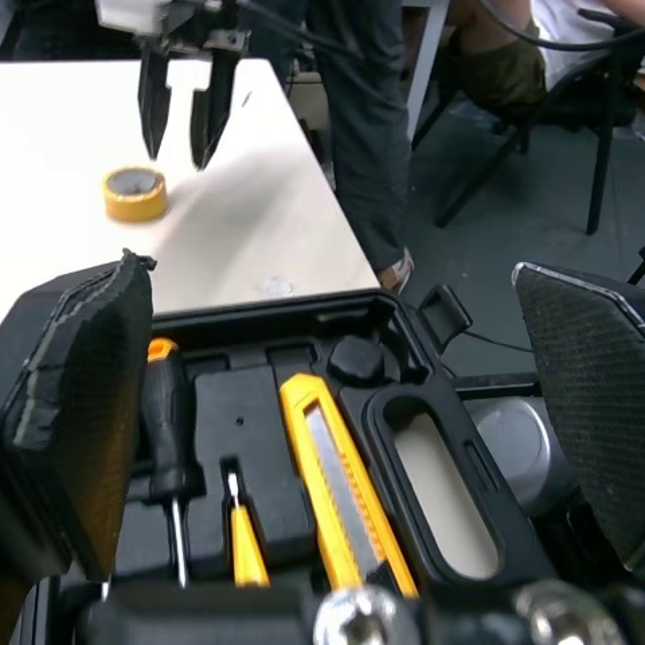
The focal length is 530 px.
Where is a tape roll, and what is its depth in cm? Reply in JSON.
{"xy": [135, 191], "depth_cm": 41.3}
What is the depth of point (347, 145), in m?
1.081
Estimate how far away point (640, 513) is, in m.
0.067
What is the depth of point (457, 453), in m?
0.239
